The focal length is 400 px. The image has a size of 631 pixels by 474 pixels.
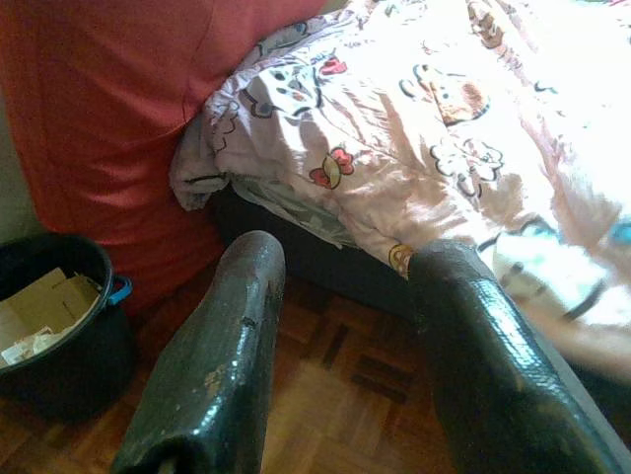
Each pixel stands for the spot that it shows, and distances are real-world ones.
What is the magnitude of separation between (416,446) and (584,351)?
45.3 centimetres

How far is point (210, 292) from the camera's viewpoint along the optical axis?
0.075 meters

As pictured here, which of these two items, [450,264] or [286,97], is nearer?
[450,264]

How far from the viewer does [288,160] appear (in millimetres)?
772

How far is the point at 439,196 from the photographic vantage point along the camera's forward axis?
2.261 feet

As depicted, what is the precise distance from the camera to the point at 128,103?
2.153 ft

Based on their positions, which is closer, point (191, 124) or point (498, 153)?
point (498, 153)

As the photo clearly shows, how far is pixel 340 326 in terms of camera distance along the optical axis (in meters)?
0.953

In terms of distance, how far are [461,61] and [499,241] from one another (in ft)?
1.771

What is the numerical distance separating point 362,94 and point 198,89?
34.0cm

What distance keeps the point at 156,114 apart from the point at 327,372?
25.02 inches

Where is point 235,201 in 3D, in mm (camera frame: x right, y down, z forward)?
(-196, -83, 936)

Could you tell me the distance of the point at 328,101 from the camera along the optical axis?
83.4cm

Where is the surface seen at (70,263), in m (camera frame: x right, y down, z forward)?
(-0.510, 0.053, 0.813)

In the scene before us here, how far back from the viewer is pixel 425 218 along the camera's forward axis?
26.30 inches

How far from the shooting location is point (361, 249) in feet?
2.788

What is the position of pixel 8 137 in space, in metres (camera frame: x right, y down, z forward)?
(-0.531, -0.171, 0.677)

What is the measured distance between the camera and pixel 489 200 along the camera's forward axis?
679mm

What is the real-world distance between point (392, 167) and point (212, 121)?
15.85 inches

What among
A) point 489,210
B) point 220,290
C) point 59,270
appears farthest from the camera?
point 59,270

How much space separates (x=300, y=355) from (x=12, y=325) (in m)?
0.577

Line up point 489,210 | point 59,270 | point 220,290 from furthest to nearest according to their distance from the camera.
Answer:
point 59,270 > point 489,210 > point 220,290

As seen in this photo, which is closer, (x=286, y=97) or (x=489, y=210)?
(x=489, y=210)
